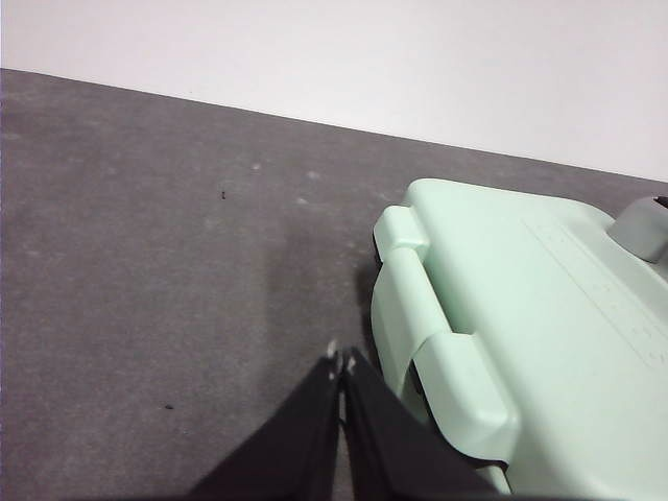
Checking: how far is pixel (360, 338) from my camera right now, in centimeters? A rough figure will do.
Roughly 32 cm.

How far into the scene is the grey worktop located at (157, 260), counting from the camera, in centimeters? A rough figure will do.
Roughly 34 cm.

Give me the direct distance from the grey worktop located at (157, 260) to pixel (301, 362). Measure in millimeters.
approx 135 mm

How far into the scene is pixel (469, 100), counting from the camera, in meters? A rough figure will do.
Approximately 0.71 m.

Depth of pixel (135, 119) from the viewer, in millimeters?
Somewhere near 555 mm.

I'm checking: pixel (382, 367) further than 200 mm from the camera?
yes

